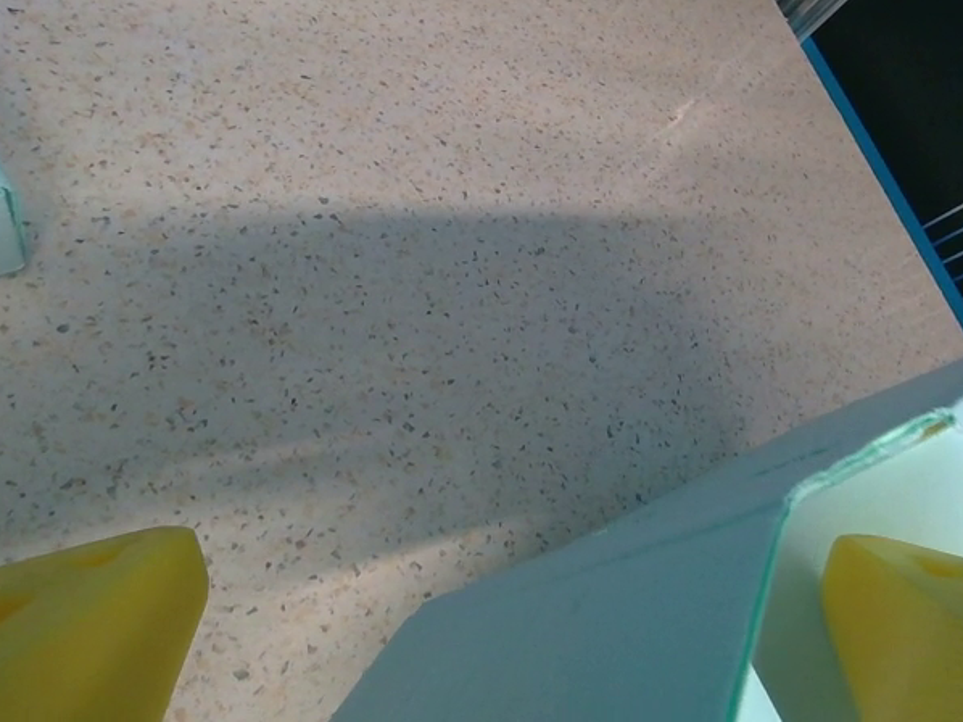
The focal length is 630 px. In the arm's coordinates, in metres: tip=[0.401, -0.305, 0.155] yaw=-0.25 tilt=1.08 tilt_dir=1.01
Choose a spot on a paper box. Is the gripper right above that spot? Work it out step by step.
Paper box: at (641, 624)
Spot straight below the gripper: (301, 630)
Offset right in the image ~ 0.011 m
Offset up in the image ~ -0.008 m
Image right, in the arm's axes = (cos(yaw), sin(yaw)) = (cos(-0.25), sin(-0.25)) = (0.969, -0.247)
Image up, in the arm's axes = (-sin(yaw), cos(yaw)) = (0.247, 0.969)
Move = offset right * image right + offset up * image up = 0.011 * (0.969, -0.247) + (-0.008) * (0.247, 0.969) = (0.009, -0.010) m
Goal = tip + move = (0.401, -0.305) + (0.009, -0.010) = (0.410, -0.315) m
Length of the move = sqrt(0.009**2 + (-0.010)**2) = 0.013 m
Lined up (within 0.02 m)? 0.013 < 0.02, so yes
